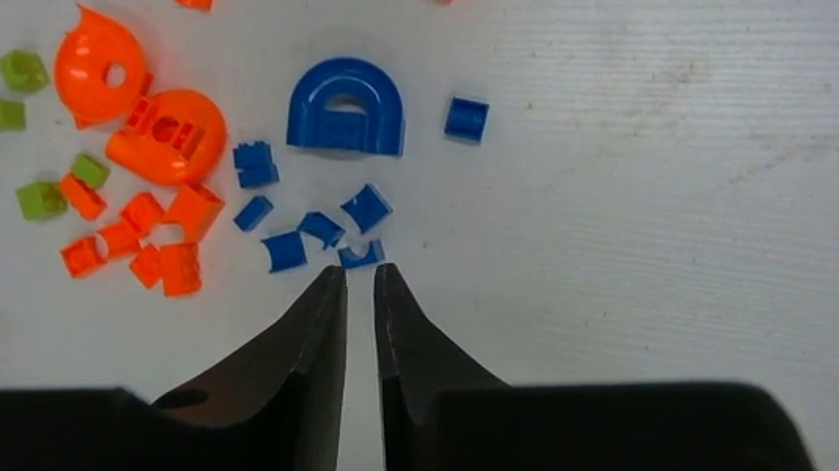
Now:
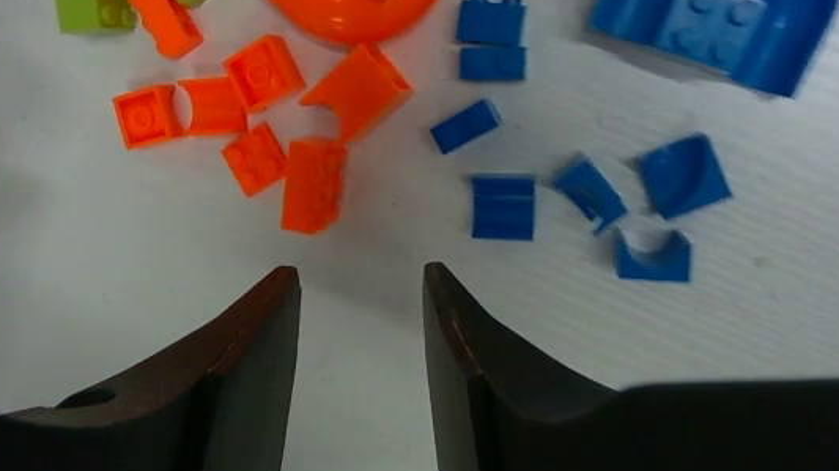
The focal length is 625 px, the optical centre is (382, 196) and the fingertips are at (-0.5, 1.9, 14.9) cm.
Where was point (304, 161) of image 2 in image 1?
[172, 256]
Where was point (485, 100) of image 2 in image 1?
[256, 195]
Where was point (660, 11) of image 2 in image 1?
[316, 129]
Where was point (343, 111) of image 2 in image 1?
[183, 222]
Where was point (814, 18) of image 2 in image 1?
[395, 112]
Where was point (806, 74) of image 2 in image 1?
[402, 141]
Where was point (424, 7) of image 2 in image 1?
[216, 156]
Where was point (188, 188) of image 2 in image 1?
[112, 292]
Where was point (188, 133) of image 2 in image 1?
[107, 260]
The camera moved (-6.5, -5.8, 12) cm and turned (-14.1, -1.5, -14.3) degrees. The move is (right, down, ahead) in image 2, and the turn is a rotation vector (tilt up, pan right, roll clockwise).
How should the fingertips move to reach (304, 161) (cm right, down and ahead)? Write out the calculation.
In image 1: (172, 256)
Lens distortion: small
Corrected for the turn = (172, 256) rotated by (14.1, 1.5, 14.3) degrees = (198, 50)
Disparity in y = 50 - 161 = -111 px
Pixels from centre = 50 - 196 = -146 px
Depth = (focal length * move down - pixels from centre * move ahead) / disparity = (625 * (-5.8) - (-146) * 12) / (-111) = (-3625 - (-1752)) / (-111) = -1873 / (-111) = 16.9 cm
Right of the camera = (x - centre x) * depth / focal length = (304 - 382) * 16.9 / 625 = -2.1 cm
Down from the camera = (y - centre y) * depth / focal length = (161 - 196) * 16.9 / 625 = -0.9 cm
Offset = (right, down, depth) - fingertips = (-2.1, -0.9, 16.9) - (-0.5, 1.9, 14.9) = (-1.6, -2.8, 2.0) cm
Between the fingers? no
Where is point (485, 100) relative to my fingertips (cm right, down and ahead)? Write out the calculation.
In image 1: (256, 195)
Lens distortion: small
Corrected for the turn = (256, 195) rotated by (14.1, 1.5, 14.3) degrees = (292, 9)
Disparity in x = 292 - 485 = -193 px
Pixels from centre = 292 - 382 = -90 px
Depth = (focal length * move right - pixels from centre * move ahead) / disparity = (625 * (-6.5) - (-90) * 12) / (-193) = (-4062.5 - (-1080)) / (-193) = -2982.5 / (-193) = 15.5 cm
Right of the camera = (x - centre x) * depth / focal length = (485 - 382) * 15.5 / 625 = 2.6 cm
Down from the camera = (y - centre y) * depth / focal length = (100 - 196) * 15.5 / 625 = -2.4 cm
Offset = (right, down, depth) - fingertips = (2.6, -2.4, 15.5) - (-0.5, 1.9, 14.9) = (3.1, -4.3, 0.6) cm
Between the fingers? no
